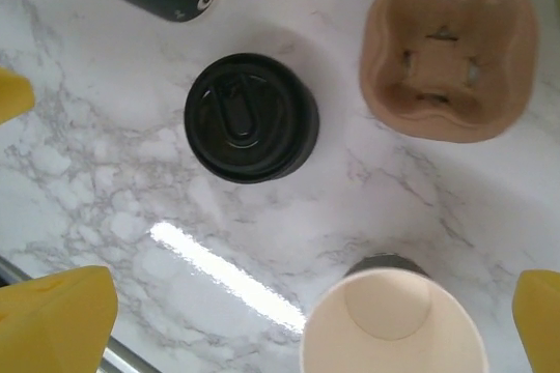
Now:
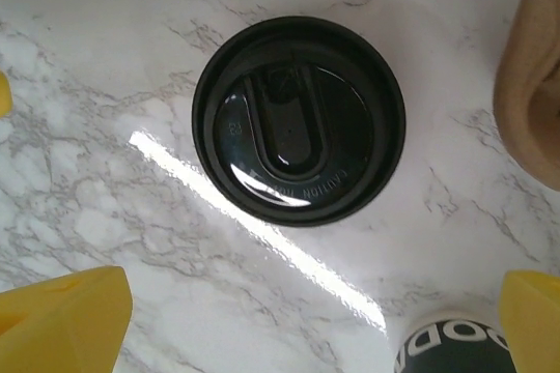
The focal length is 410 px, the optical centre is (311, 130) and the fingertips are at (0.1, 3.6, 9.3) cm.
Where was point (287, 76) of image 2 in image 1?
[234, 82]
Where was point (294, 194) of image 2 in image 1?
[245, 155]
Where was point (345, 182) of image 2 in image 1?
[274, 143]
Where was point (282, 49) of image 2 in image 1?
[229, 66]
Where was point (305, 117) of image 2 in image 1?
[246, 104]
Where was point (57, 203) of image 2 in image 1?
[98, 211]
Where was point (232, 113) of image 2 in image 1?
[204, 106]
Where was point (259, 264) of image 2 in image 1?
[240, 236]
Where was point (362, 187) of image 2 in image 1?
[284, 145]
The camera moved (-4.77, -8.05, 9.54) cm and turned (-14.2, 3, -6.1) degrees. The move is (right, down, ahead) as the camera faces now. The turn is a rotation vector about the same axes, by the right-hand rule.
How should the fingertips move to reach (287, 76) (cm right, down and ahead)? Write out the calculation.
Match in image 1: (234, 82)
Lens distortion: small
Without the rotation = (234, 82) rotated by (14.2, -3, 6.1) degrees = (217, -37)
Parallax in y = -37 − 76 = -113 px
Pixels from centre = -37 − 130 = -167 px
Depth = (focal length × move down − pixels from centre × move ahead) ÷ parallax = (410 × (-8.05) − (-167) × 9.54) ÷ (-113) = (-3300.5 − (-1593.18)) ÷ (-113) = -1707.32 ÷ (-113) = 15.1 cm
Right of the camera = (x − centre x) × depth ÷ focal length = (287 − 311) × 15.1 ÷ 410 = -0.9 cm
Down from the camera = (y − centre y) × depth ÷ focal length = (76 − 130) × 15.1 ÷ 410 = -2.0 cm
Offset = (right, down, depth) − fingertips = (-0.9, -2.0, 15.1) − (0.1, 3.6, 9.3) = (-1.0, -5.6, 5.8) cm
Between the fingers? no
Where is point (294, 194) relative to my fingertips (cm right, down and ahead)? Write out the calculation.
Match in image 1: (245, 155)
Lens distortion: small
Without the rotation = (245, 155) rotated by (14.2, -3, 6.1) degrees = (224, 44)
Parallax in y = 44 − 194 = -150 px
Pixels from centre = 44 − 130 = -86 px
Depth = (focal length × move down − pixels from centre × move ahead) ÷ parallax = (410 × (-8.05) − (-86) × 9.54) ÷ (-150) = (-3300.5 − (-820.44)) ÷ (-150) = -2480.06 ÷ (-150) = 16.5 cm
Right of the camera = (x − centre x) × depth ÷ focal length = (294 − 311) × 16.5 ÷ 410 = -0.7 cm
Down from the camera = (y − centre y) × depth ÷ focal length = (194 − 130) × 16.5 ÷ 410 = 2.6 cm
Offset = (right, down, depth) − fingertips = (-0.7, 2.6, 16.5) − (0.1, 3.6, 9.3) = (-0.8, -1.0, 7.2) cm
Between the fingers? no
